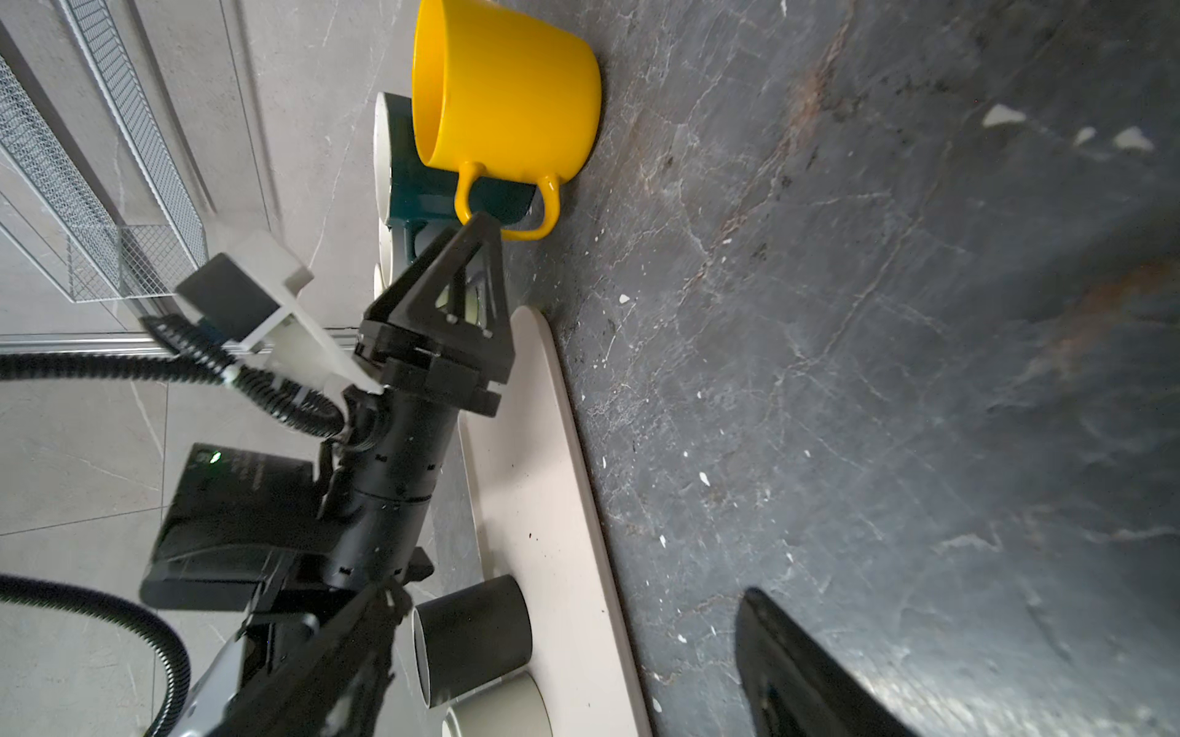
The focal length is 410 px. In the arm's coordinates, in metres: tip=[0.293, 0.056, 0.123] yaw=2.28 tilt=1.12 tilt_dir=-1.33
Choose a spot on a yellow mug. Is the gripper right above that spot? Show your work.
Yellow mug: at (506, 75)
Where the gripper would land: (834, 508)
Error right in the picture ≈ -0.124 m
Error up in the picture ≈ 0.186 m
Picture right, in the arm's axes = (cos(yaw), sin(yaw)) = (cos(2.28), sin(2.28)) = (-0.651, 0.759)
Picture up, in the arm's axes = (-sin(yaw), cos(yaw)) = (-0.759, -0.651)
Move = error right × picture right + error up × picture up = -0.124 × (-0.651, 0.759) + 0.186 × (-0.759, -0.651) = (-0.060, -0.215) m
Goal = tip + move = (0.293, 0.056) + (-0.060, -0.215) = (0.233, -0.159) m
Distance to move = √((-0.060)² + (-0.215)²) = 0.223 m
Lined up (within 0.02 m)? 0.223 ≥ 0.02, so no
